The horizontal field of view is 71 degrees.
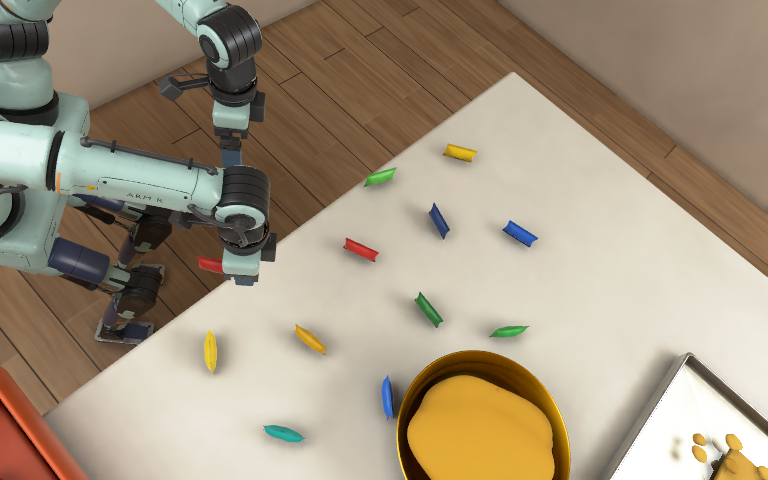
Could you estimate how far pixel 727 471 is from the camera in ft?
3.301

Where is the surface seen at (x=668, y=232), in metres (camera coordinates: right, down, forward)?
(0.688, -0.018, 1.297)

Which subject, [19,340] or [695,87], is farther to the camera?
[695,87]

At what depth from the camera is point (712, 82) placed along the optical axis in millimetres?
2324

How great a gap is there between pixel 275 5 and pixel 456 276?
177.2 centimetres

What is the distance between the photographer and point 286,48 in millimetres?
2363

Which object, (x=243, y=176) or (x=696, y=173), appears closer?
(x=243, y=176)

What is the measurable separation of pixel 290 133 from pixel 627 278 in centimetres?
141.3

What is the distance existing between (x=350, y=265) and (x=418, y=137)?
4.273ft

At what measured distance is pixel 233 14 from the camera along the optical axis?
2.245 feet

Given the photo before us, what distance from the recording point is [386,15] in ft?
8.530

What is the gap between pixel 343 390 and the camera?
0.962 meters

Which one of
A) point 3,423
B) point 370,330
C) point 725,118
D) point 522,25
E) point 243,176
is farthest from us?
point 522,25

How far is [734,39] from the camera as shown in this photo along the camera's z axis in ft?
7.128

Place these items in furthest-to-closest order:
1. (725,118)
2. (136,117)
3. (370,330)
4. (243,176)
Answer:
(725,118), (136,117), (370,330), (243,176)

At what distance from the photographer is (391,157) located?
2.192m

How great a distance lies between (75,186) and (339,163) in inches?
61.76

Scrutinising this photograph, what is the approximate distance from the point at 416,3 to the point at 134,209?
190.4cm

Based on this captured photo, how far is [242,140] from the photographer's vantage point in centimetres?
208.4

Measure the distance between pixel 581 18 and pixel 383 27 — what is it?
949 millimetres

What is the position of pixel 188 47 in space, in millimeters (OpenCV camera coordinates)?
(-784, -772, 2150)

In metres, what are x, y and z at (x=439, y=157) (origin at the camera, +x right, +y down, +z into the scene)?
(0.131, -0.195, 1.264)
